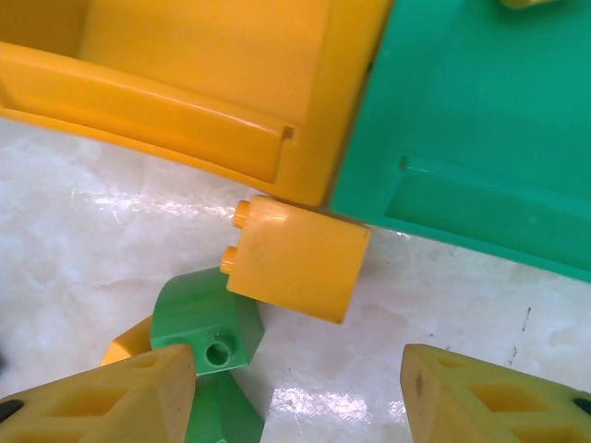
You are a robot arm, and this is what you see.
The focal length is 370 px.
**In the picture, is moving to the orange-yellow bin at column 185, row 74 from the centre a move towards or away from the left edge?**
towards

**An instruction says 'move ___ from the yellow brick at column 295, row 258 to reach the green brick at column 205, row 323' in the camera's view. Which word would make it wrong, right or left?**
right

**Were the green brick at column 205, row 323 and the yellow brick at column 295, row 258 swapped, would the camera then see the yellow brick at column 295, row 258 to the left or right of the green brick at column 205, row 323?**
left

